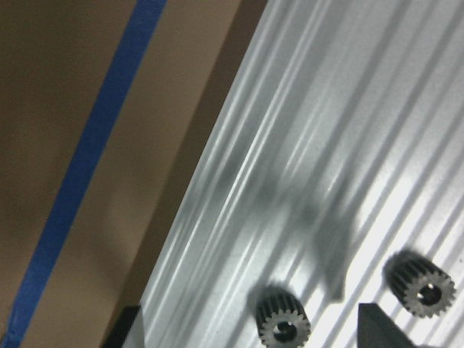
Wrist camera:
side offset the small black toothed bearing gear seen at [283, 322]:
0.015 m right
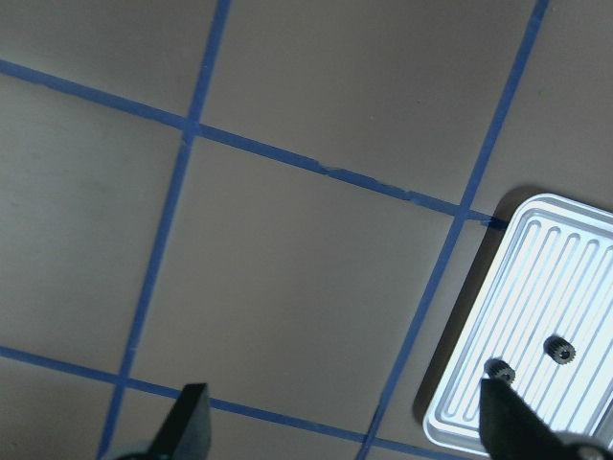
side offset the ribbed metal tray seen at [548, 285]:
0.209 m right
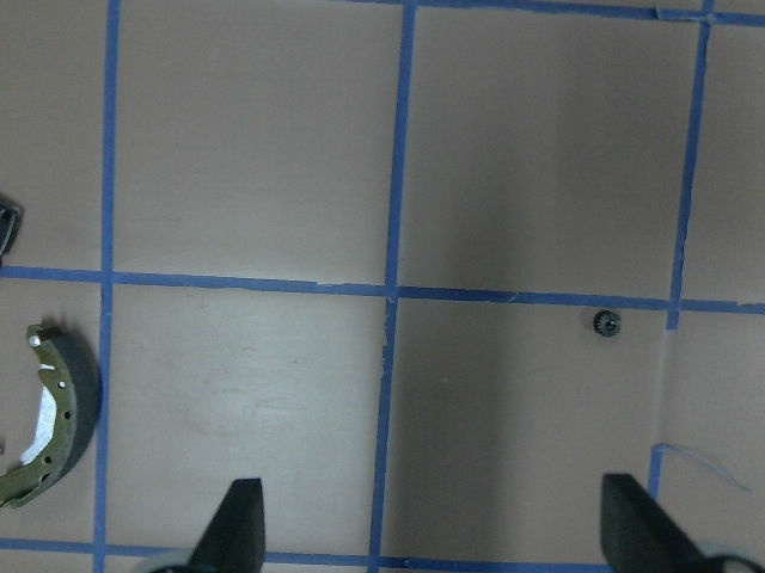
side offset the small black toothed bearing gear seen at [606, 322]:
0.172 m right
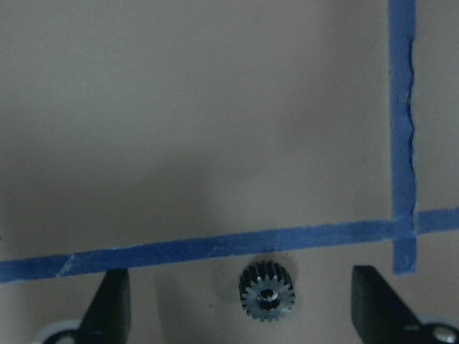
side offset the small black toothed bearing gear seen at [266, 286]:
0.011 m right
